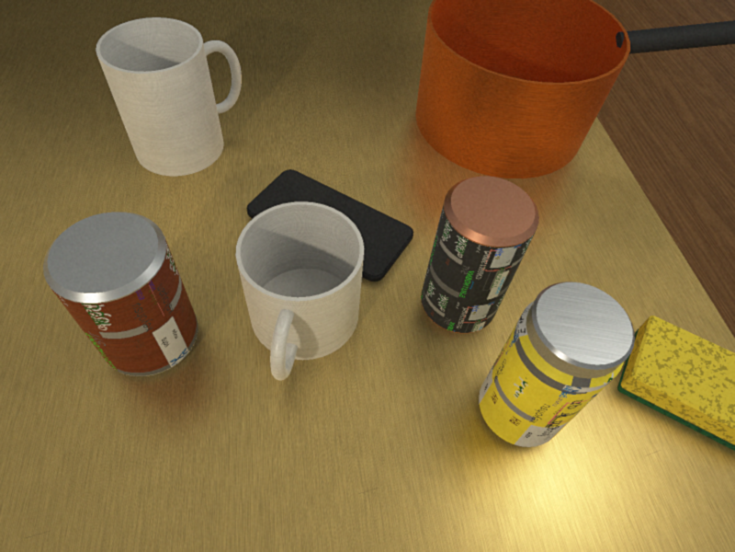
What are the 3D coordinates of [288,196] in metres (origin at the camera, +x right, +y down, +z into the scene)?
(-0.077, -0.077, 0.508)

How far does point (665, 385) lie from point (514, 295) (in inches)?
5.30

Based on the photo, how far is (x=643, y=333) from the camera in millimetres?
420

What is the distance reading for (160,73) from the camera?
438 millimetres

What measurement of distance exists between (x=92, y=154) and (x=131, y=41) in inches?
4.84

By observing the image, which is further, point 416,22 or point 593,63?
point 416,22

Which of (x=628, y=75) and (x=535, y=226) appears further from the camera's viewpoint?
(x=628, y=75)

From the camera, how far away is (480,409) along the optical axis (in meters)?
0.39

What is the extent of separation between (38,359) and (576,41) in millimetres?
618

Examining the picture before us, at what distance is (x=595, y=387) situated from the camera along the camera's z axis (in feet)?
0.97

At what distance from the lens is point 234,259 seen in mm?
469

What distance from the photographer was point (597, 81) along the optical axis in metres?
0.47

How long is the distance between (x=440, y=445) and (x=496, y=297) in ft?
0.39

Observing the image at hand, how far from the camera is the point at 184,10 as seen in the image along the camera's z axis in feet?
2.34

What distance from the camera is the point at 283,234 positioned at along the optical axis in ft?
1.38

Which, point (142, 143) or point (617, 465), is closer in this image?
point (617, 465)

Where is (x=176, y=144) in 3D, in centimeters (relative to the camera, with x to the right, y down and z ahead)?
(-18.2, -12.5, 49.7)
